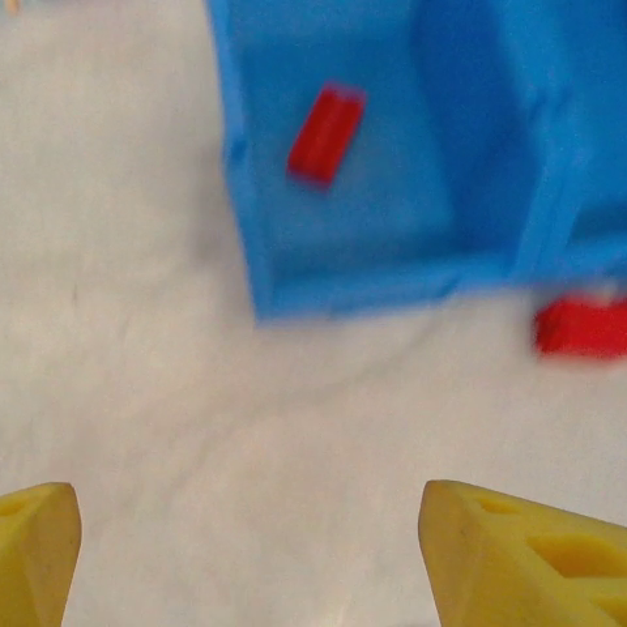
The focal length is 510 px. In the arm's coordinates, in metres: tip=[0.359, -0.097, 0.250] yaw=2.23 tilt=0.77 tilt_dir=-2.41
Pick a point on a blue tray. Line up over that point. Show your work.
Blue tray: at (507, 160)
Where the gripper would land: (273, 488)
Offset right in the picture ≈ 0.125 m
Offset up in the picture ≈ 0.160 m
Picture right, in the arm's axes = (cos(yaw), sin(yaw)) = (cos(2.23), sin(2.23)) = (-0.612, 0.790)
Picture up, in the arm's axes = (-sin(yaw), cos(yaw)) = (-0.790, -0.612)
Move = offset right × picture right + offset up × picture up = 0.125 × (-0.612, 0.790) + 0.160 × (-0.790, -0.612) = (-0.203, 0.001) m
New position = tip + move = (0.359, -0.097) + (-0.203, 0.001) = (0.156, -0.096) m
Distance to move = √((-0.203)² + 0.001²) = 0.203 m
Lined up before the move (within 0.02 m)? 0.203 ≥ 0.02, so no
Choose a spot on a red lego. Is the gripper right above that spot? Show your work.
Red lego: at (319, 150)
Where the gripper would land: (273, 488)
Offset right in the picture ≈ 0.036 m
Offset up in the picture ≈ 0.213 m
Picture right, in the arm's axes = (cos(yaw), sin(yaw)) = (cos(2.23), sin(2.23)) = (-0.612, 0.790)
Picture up, in the arm's axes = (-sin(yaw), cos(yaw)) = (-0.790, -0.612)
Move = offset right × picture right + offset up × picture up = 0.036 × (-0.612, 0.790) + 0.213 × (-0.790, -0.612) = (-0.190, -0.102) m
New position = tip + move = (0.359, -0.097) + (-0.190, -0.102) = (0.169, -0.199) m
Distance to move = √((-0.190)² + (-0.102)²) = 0.216 m
Lined up (within 0.02 m)? 0.216 ≥ 0.02, so no
